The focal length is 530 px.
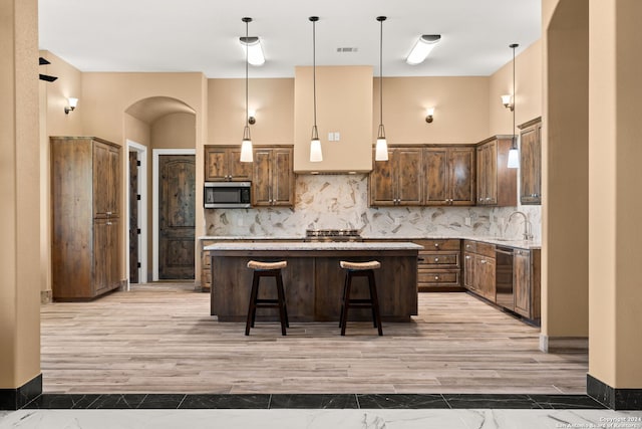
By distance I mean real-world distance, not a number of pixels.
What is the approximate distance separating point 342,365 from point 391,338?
1.00 metres

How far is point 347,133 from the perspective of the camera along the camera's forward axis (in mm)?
7762

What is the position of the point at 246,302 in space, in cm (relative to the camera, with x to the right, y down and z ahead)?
(-80, 94, 570)

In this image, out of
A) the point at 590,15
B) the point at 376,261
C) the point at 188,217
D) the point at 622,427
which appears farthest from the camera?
the point at 188,217

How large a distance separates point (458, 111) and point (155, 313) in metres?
5.41

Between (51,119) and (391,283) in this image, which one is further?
(51,119)

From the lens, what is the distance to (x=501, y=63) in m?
7.67

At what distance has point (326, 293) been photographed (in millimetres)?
5676

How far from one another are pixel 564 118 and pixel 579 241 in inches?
41.3

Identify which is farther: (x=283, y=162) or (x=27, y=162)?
(x=283, y=162)

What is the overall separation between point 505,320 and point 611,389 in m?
2.66

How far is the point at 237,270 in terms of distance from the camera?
5.70 metres

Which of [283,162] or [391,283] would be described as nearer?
[391,283]

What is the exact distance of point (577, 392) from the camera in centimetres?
353

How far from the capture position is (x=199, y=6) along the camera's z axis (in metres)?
5.53

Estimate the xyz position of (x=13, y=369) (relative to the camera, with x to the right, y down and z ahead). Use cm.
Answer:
(-185, 93, 320)

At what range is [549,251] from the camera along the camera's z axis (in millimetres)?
4484

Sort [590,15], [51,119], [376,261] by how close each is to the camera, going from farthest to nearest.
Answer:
[51,119]
[376,261]
[590,15]

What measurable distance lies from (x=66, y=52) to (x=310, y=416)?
6139 millimetres

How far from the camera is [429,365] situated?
4.14 m

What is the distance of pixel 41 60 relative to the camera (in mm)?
5133

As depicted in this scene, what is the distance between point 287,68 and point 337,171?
1.70 m

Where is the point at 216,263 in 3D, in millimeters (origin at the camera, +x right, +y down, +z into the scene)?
(-1125, 527, 5723)
